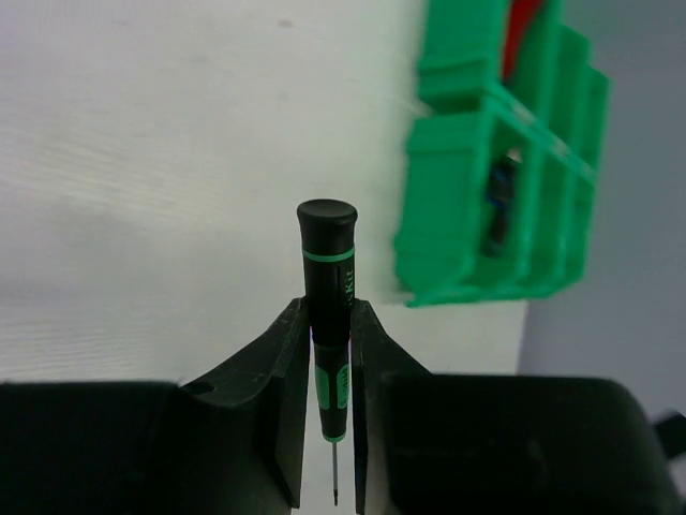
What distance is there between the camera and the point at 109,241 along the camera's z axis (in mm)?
204

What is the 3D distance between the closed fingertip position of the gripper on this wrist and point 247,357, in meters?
0.060

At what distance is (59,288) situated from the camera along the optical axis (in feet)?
0.626

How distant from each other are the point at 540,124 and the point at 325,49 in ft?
0.771

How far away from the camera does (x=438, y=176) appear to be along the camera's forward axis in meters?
0.355

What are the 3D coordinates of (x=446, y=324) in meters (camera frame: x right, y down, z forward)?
(0.113, 0.068, 0.469)

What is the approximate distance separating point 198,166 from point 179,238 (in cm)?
4.2

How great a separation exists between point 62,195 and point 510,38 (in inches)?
14.68

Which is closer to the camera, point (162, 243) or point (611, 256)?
point (162, 243)

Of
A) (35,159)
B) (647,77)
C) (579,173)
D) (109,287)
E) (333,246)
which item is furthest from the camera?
(647,77)

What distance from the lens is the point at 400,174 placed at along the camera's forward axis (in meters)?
0.374

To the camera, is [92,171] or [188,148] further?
[188,148]

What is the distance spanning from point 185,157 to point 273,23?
106 millimetres

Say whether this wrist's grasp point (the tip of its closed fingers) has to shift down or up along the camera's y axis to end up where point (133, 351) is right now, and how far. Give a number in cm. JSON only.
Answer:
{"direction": "down", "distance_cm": 3.0}

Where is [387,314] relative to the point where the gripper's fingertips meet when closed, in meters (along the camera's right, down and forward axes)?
(0.044, 0.031, 0.235)

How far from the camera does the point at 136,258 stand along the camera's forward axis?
215 millimetres

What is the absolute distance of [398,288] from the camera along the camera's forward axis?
1.287ft

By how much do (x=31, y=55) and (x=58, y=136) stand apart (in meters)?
0.033

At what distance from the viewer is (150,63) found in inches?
8.22

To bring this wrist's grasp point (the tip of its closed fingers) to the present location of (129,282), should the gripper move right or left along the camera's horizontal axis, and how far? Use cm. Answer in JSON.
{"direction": "left", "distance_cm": 10.5}

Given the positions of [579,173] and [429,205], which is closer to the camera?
[429,205]

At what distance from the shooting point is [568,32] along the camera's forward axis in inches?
19.65

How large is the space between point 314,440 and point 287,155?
219 mm

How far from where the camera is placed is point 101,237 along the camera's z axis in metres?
0.201

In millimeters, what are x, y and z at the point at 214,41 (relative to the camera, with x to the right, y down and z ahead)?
(-73, -124, 232)

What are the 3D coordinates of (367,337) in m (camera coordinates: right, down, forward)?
(0.005, 0.018, 0.104)

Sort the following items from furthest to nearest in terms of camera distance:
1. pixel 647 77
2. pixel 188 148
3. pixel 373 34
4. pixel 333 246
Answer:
pixel 647 77 → pixel 373 34 → pixel 188 148 → pixel 333 246
